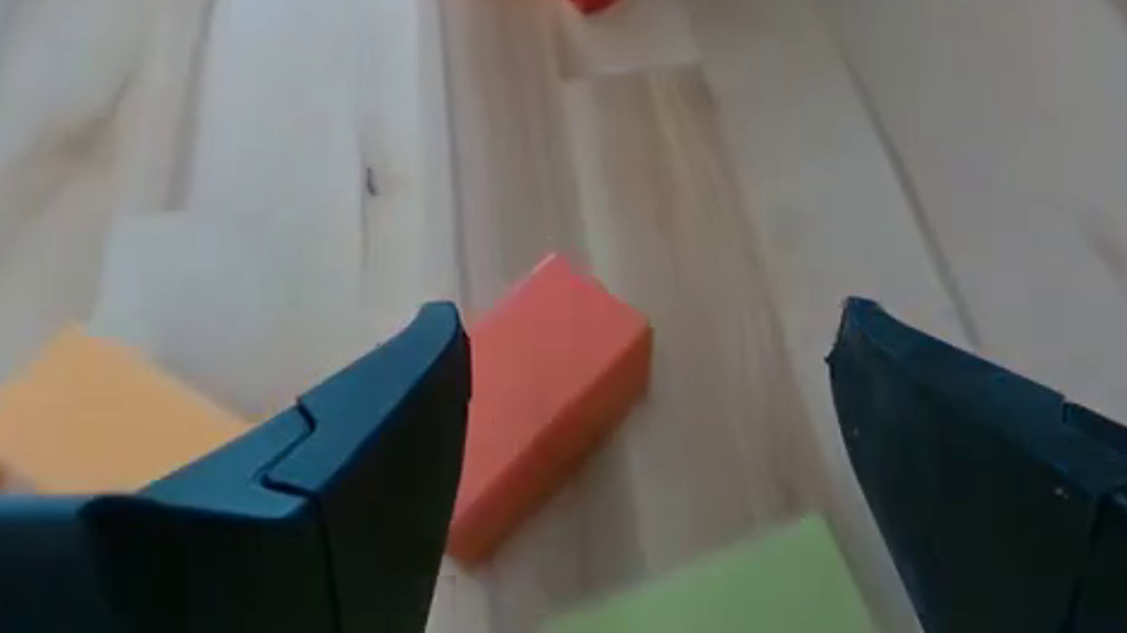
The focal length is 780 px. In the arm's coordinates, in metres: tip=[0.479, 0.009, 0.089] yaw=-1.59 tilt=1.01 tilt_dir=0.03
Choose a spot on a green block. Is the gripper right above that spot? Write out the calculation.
Green block: pixel (727, 584)
Going straight down, the gripper lands at: (650, 509)
Error right in the image ~ 0.013 m
Error up in the image ~ -0.019 m
Image right, in the arm's axes = (cos(yaw), sin(yaw)) = (cos(-1.59), sin(-1.59)) = (-0.019, -1.000)
Image up, in the arm's axes = (-sin(yaw), cos(yaw)) = (1.000, -0.019)
Move = error right * image right + error up * image up = 0.013 * (-0.019, -1.000) + (-0.019) * (1.000, -0.019) = (-0.019, -0.013) m
New position = tip + move = (0.479, 0.009) + (-0.019, -0.013) = (0.460, -0.004) m
Distance to move = sqrt((-0.019)**2 + (-0.013)**2) = 0.023 m
Lined up (within 0.02 m)? 0.023 >= 0.02, so no
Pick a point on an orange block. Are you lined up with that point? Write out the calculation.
Orange block: pixel (96, 419)
Going straight down, the gripper lands at: (650, 509)
Error right in the image ~ -0.111 m
Error up in the image ~ 0.009 m
Image right, in the arm's axes = (cos(yaw), sin(yaw)) = (cos(-1.59), sin(-1.59)) = (-0.019, -1.000)
Image up, in the arm's axes = (-sin(yaw), cos(yaw)) = (1.000, -0.019)
Move = error right * image right + error up * image up = -0.111 * (-0.019, -1.000) + 0.009 * (1.000, -0.019) = (0.011, 0.111) m
New position = tip + move = (0.479, 0.009) + (0.011, 0.111) = (0.490, 0.120) m
Distance to move = sqrt(0.011**2 + 0.111**2) = 0.112 m
Lined up (within 0.02 m)? 0.112 >= 0.02, so no
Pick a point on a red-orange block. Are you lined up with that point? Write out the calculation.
Red-orange block: pixel (550, 388)
Going straight down, the gripper lands at: (650, 509)
Error right in the image ~ -0.019 m
Error up in the image ~ 0.015 m
Image right, in the arm's axes = (cos(yaw), sin(yaw)) = (cos(-1.59), sin(-1.59)) = (-0.019, -1.000)
Image up, in the arm's axes = (-sin(yaw), cos(yaw)) = (1.000, -0.019)
Move = error right * image right + error up * image up = -0.019 * (-0.019, -1.000) + 0.015 * (1.000, -0.019) = (0.015, 0.019) m
New position = tip + move = (0.479, 0.009) + (0.015, 0.019) = (0.494, 0.028) m
Distance to move = sqrt(0.015**2 + 0.019**2) = 0.024 m
Lined up (within 0.02 m)? 0.024 >= 0.02, so no
